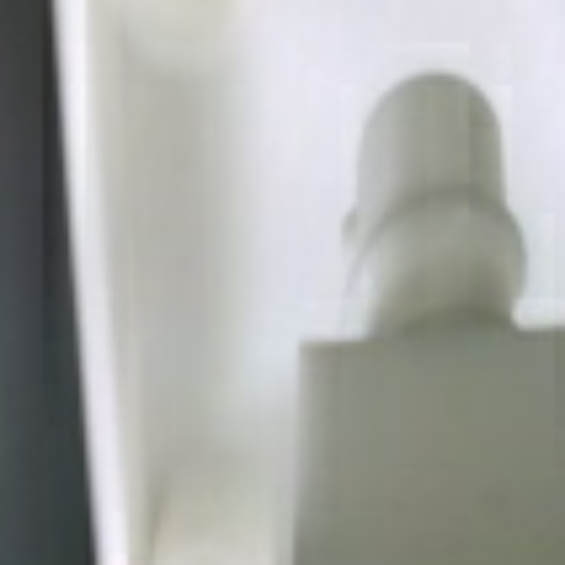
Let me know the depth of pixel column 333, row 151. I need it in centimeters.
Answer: The depth is 21.2 centimeters.
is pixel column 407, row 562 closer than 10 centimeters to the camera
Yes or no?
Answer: yes
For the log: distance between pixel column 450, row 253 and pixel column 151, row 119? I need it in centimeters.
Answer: I get 13.7 centimeters.
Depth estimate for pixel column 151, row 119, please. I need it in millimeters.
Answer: 214 millimeters or so.
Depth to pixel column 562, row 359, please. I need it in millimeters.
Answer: Somewhere near 81 millimeters.
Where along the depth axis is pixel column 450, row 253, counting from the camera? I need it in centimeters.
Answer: I'd say 8.7 centimeters.
